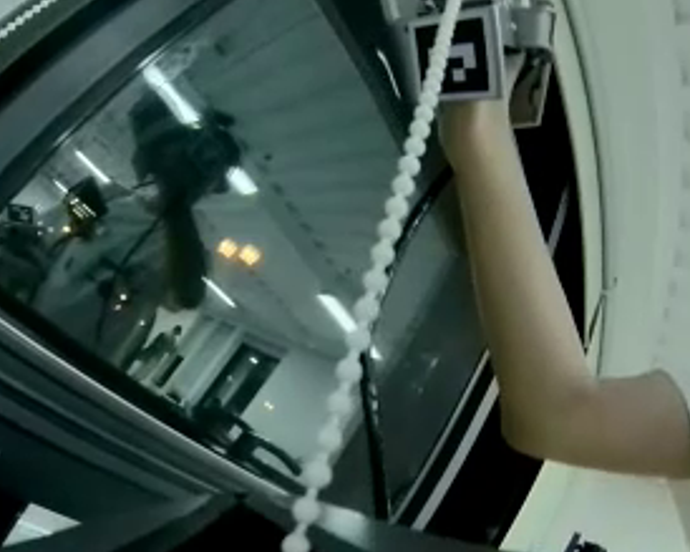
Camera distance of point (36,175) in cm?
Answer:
20.4
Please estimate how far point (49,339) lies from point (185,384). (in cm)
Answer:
13.3
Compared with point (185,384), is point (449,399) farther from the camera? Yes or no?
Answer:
Yes.
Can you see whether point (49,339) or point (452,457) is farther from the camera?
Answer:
point (452,457)
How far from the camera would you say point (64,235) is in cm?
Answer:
22.7
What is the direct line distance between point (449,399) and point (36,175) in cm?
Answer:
73.7
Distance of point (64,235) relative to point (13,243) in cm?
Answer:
3.8
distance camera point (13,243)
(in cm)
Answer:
19.8
